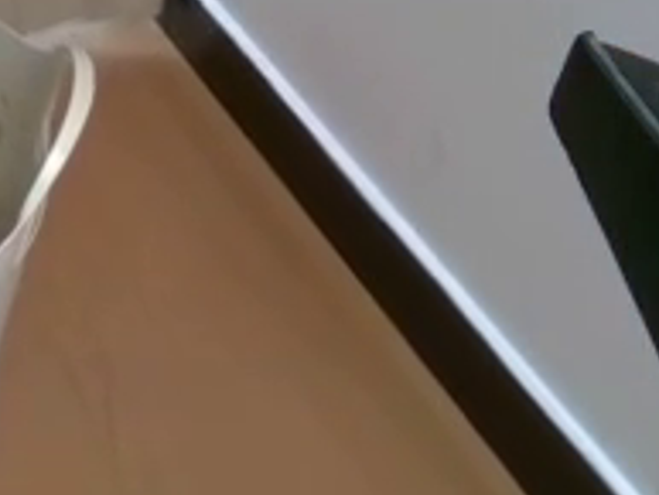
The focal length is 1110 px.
From the camera's viewpoint, the farther of the surface at 97,216 and the surface at 56,59 is the surface at 97,216.
Measured point to point, the surface at 319,52 and the surface at 268,394 are 0.343 m apart.
The depth gap between the surface at 462,59 and the farther surface at 203,285 is 0.158 m.
Looking through the camera, the surface at 268,394 is about 1.063 m away.
Relative to the camera, the surface at 319,52 sits at a depth of 1.137 m.
Measured in 3D, the distance from the surface at 203,285 to the surface at 56,59 is 0.428 m.
Looking through the camera, the surface at 268,452 is about 1.024 m away.
